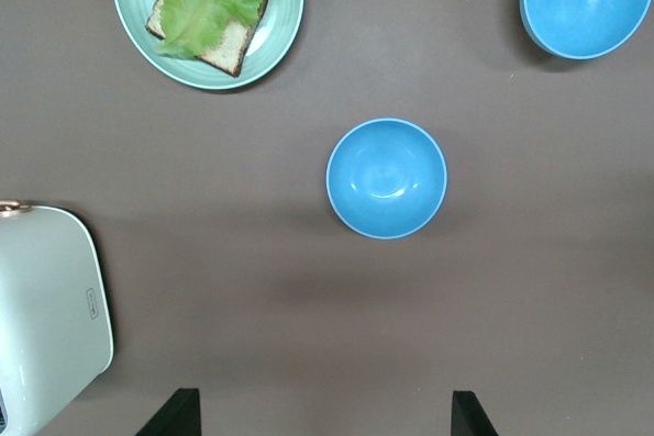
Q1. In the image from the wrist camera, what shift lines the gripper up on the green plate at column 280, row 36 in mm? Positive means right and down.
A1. (-73, -259)

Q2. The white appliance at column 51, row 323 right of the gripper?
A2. Nope.

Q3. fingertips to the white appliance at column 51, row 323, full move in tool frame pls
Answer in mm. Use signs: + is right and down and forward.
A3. (-309, 51, 274)

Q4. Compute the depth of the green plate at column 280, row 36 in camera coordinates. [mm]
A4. 472

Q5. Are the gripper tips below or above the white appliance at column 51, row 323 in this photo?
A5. Below.

